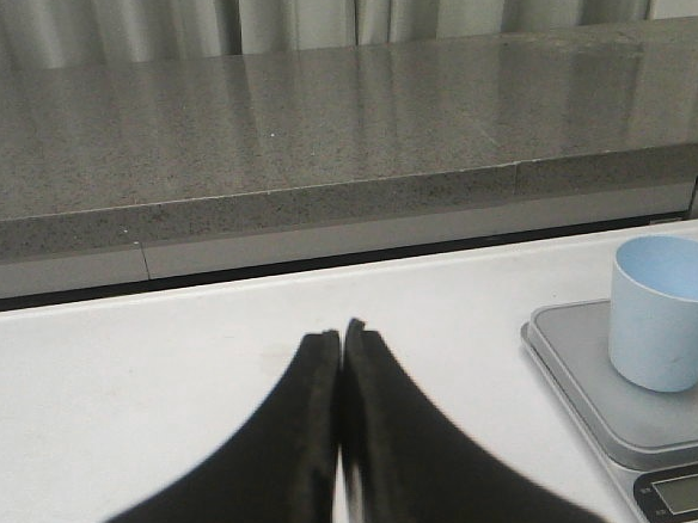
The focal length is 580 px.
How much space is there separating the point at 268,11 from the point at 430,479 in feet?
3.691

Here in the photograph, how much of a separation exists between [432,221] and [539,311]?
170 mm

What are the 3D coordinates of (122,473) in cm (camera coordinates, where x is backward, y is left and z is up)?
(-39.9, 15.1, -14.1)

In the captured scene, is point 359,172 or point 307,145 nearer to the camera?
point 359,172

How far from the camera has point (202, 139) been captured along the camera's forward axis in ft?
2.214

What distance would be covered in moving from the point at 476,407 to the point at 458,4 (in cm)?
93.4

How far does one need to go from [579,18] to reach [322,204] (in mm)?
894

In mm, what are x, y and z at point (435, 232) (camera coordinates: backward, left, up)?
(-619, -91, 31)

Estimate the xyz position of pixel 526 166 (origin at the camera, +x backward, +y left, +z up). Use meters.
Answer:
(-0.583, -0.176, 0.095)

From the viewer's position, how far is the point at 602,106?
0.715 metres

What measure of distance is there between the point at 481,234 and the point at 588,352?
8.84 inches

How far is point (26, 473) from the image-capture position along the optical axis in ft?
1.315

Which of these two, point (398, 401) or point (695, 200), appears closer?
point (398, 401)

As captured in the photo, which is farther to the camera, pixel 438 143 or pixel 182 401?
pixel 438 143

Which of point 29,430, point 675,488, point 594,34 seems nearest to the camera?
point 675,488

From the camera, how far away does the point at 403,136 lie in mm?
655

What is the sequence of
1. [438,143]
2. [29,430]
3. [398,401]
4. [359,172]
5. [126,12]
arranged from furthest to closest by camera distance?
[126,12] > [438,143] > [359,172] > [29,430] > [398,401]

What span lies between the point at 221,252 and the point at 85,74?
1.951ft

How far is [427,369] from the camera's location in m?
0.473

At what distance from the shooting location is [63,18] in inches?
38.79

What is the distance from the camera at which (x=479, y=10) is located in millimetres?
1134

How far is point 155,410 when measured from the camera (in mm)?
446

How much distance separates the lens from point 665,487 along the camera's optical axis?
358mm
